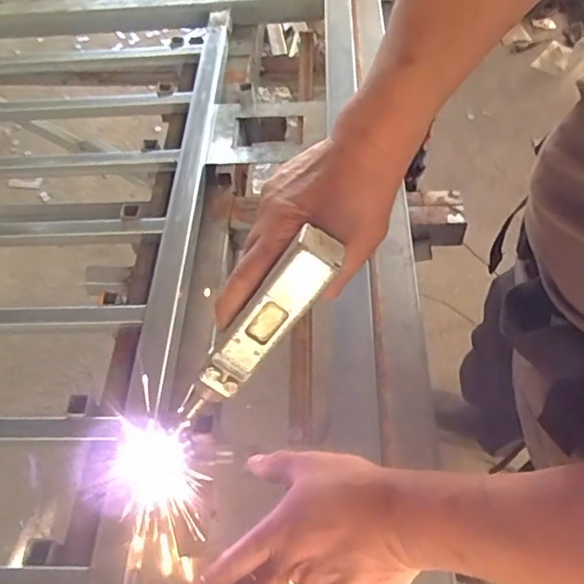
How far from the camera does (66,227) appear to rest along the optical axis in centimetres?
63.1

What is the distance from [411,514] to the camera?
1.135ft

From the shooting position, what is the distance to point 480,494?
0.32m

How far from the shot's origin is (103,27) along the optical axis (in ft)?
3.15

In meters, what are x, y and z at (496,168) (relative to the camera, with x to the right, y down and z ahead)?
(0.649, -0.392, 1.774)

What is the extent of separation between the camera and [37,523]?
1.21 m

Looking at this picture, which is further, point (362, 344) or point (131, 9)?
point (131, 9)

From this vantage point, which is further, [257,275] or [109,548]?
[109,548]

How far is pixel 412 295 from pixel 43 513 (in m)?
1.08

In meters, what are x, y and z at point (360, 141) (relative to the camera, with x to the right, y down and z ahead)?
(0.044, -0.098, 0.365)

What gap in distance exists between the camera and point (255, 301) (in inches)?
14.35

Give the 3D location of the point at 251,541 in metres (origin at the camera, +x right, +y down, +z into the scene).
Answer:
(-0.028, 0.173, 0.383)

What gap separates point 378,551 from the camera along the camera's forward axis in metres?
0.36

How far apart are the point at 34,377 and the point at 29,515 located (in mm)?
352

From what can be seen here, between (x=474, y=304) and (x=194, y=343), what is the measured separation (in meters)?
1.09

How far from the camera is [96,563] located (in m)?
0.41

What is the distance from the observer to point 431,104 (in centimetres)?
36.5

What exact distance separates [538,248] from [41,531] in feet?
4.01

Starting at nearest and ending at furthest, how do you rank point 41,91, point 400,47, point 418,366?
point 400,47, point 418,366, point 41,91

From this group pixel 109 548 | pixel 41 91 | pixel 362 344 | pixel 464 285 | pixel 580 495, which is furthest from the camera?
pixel 464 285

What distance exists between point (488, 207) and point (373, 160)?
153.4 cm

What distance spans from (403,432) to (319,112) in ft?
1.52

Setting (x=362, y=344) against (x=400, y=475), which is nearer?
(x=400, y=475)
